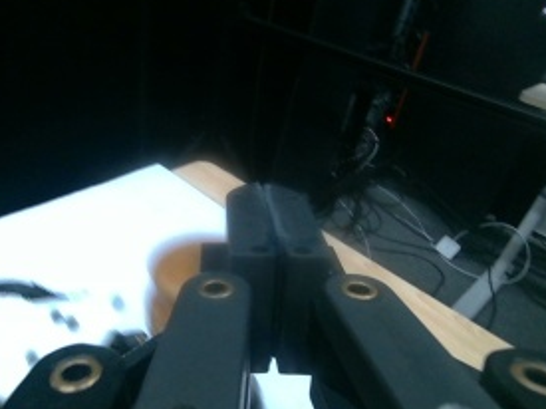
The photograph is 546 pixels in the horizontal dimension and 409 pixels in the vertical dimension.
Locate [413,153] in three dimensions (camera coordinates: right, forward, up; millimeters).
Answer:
(624, 2009, 227)

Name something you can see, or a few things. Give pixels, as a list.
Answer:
- cap (175,272)

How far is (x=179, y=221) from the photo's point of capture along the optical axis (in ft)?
1.819

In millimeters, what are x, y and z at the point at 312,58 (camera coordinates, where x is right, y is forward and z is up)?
(124, 1416, 471)

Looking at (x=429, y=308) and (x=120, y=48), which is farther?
(x=120, y=48)

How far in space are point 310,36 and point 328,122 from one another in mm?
436

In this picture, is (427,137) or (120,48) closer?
(120,48)

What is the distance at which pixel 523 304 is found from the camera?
1.605 metres

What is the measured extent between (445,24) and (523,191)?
715 millimetres

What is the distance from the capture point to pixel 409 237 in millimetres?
1844

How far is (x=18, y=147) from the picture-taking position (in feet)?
2.910

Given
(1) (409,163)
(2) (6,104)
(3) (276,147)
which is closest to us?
(2) (6,104)

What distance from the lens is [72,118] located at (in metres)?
0.966

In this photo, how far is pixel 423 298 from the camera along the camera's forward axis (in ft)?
1.778

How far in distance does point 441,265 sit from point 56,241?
1549mm

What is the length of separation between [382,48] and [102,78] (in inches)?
48.72

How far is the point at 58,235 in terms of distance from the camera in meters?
0.485

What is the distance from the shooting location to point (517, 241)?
156.9 cm
